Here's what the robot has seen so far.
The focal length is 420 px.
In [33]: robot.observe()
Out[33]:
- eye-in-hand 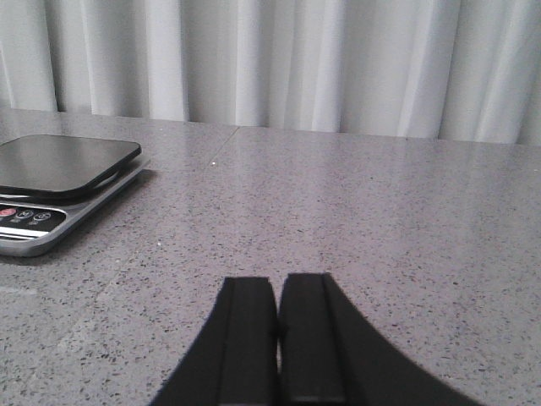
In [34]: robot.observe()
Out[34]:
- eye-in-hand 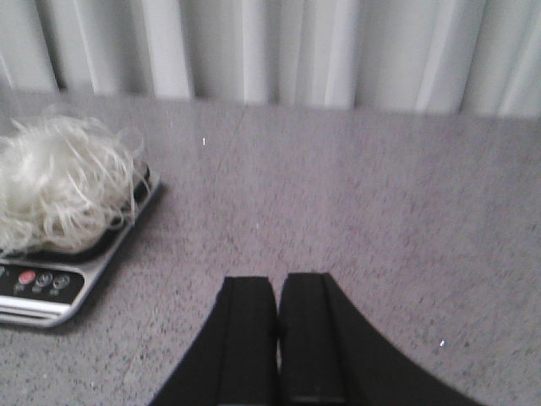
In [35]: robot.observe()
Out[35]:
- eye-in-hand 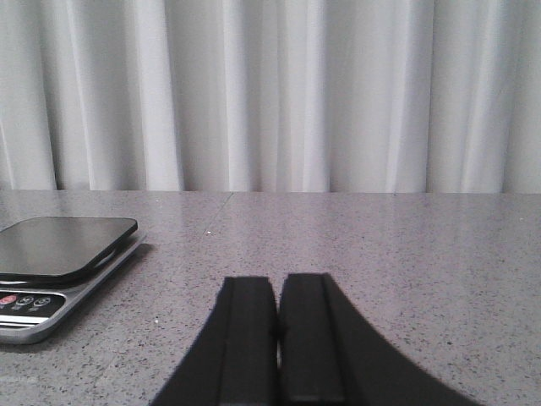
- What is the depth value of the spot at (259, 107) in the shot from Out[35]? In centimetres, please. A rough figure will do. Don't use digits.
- Seventy-one centimetres.
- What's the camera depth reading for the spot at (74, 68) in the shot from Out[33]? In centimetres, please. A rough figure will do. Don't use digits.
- Seventy-three centimetres.
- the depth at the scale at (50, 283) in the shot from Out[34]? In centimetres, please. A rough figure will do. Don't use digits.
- Thirty-three centimetres.
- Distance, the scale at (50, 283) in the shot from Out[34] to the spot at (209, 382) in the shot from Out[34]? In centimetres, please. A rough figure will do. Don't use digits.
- Thirty-one centimetres.
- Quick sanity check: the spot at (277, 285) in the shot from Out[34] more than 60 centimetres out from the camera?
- No.
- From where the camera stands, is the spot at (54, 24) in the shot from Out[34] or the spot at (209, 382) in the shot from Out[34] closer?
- The spot at (209, 382) in the shot from Out[34].
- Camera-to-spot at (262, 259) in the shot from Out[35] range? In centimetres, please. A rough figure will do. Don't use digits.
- Forty-five centimetres.
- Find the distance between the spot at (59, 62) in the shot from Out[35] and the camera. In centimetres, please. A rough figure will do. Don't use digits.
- Seventy-three centimetres.
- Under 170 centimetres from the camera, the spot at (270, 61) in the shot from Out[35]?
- Yes.
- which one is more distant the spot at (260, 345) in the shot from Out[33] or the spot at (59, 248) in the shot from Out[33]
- The spot at (59, 248) in the shot from Out[33].
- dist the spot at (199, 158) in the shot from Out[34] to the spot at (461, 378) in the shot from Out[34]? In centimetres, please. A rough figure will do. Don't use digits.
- Thirty-six centimetres.
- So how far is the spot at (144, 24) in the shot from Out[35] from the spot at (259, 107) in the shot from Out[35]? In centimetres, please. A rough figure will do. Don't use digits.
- Twenty-three centimetres.
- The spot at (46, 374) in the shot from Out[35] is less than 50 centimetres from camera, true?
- Yes.
